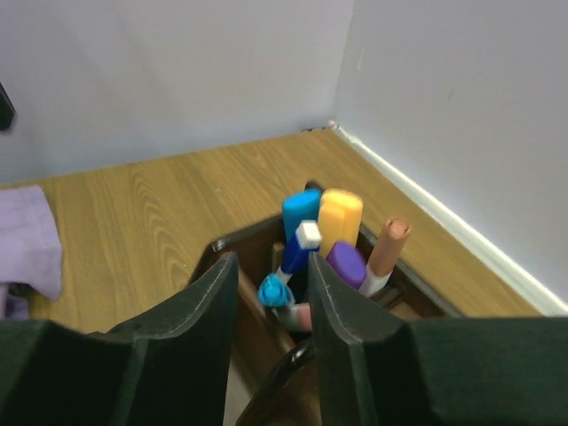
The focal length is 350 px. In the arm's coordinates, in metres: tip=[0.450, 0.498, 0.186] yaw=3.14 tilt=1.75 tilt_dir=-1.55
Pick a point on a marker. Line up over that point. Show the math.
Marker: pixel (395, 232)
Going straight down, the gripper lands at: (264, 309)
Error right in the picture: about 0.054 m
Error up in the picture: about 0.012 m
Picture right, in the arm's axes = (cos(yaw), sin(yaw)) = (cos(3.14), sin(3.14)) = (-1.000, 0.002)
Picture up, in the arm's axes = (-sin(yaw), cos(yaw)) = (-0.002, -1.000)
Move = error right * picture right + error up * picture up = 0.054 * (-1.000, 0.002) + 0.012 * (-0.002, -1.000) = (-0.054, -0.012) m
Target = tip + move = (0.450, 0.498) + (-0.054, -0.012) = (0.396, 0.486) m
Length of the move = sqrt((-0.054)^2 + (-0.012)^2) = 0.055 m
Already lined up (within 0.02 m)? 0.055 >= 0.02, so no
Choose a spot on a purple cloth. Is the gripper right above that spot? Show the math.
Purple cloth: pixel (30, 246)
Going straight down, the gripper lands at: (264, 309)
Error right in the picture: about -0.211 m
Error up in the picture: about 0.125 m
Picture right, in the arm's axes = (cos(yaw), sin(yaw)) = (cos(3.14), sin(3.14)) = (-1.000, 0.002)
Picture up, in the arm's axes = (-sin(yaw), cos(yaw)) = (-0.002, -1.000)
Move = error right * picture right + error up * picture up = -0.211 * (-1.000, 0.002) + 0.125 * (-0.002, -1.000) = (0.211, -0.125) m
Target = tip + move = (0.450, 0.498) + (0.211, -0.125) = (0.661, 0.373) m
Length of the move = sqrt(0.211^2 + (-0.125)^2) = 0.245 m
Lined up (within 0.02 m)? 0.245 >= 0.02, so no
